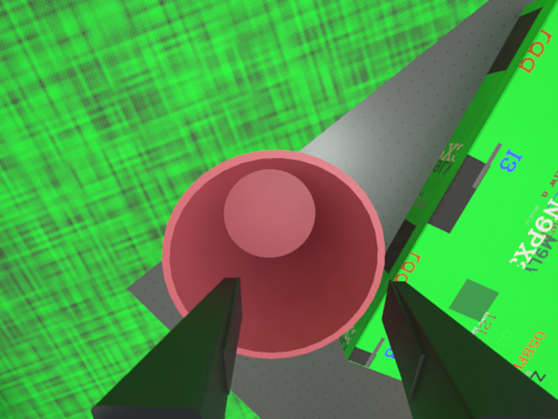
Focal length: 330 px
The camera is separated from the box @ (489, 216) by 191 mm.
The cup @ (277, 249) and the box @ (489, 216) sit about 128 mm from each other.
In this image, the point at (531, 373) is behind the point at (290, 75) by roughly 29 mm.
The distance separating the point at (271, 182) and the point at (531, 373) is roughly 217 mm.
